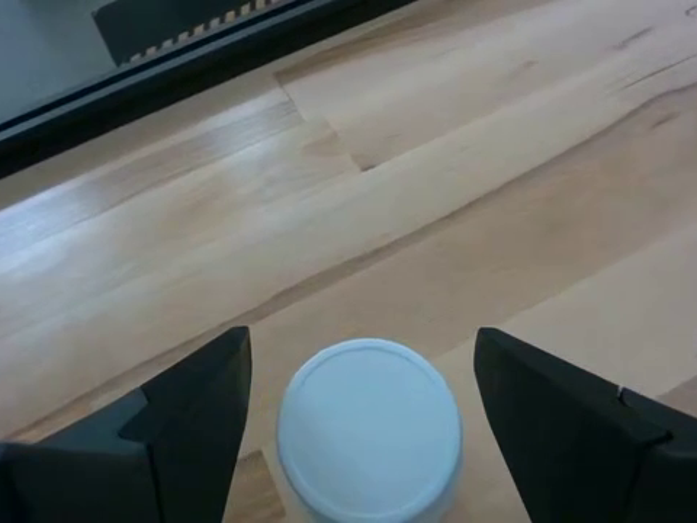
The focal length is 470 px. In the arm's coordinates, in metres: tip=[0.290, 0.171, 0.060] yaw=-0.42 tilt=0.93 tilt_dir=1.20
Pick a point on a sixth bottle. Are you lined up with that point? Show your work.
Sixth bottle: at (369, 430)
Going straight down, the gripper lands at: (366, 348)
Error right in the picture: about 0.000 m
Error up in the picture: about -0.022 m
Picture right, in the arm's axes = (cos(yaw), sin(yaw)) = (cos(-0.42), sin(-0.42)) = (0.913, -0.408)
Picture up, in the arm's axes = (-sin(yaw), cos(yaw)) = (0.408, 0.913)
Move = error right * picture right + error up * picture up = 0.000 * (0.913, -0.408) + (-0.022) * (0.408, 0.913) = (-0.009, -0.020) m
Goal = tip + move = (0.290, 0.171) + (-0.009, -0.020) = (0.281, 0.151) m
Distance to move = sqrt((-0.009)^2 + (-0.020)^2) = 0.022 m
Lined up (within 0.02 m)? 0.022 >= 0.02, so no
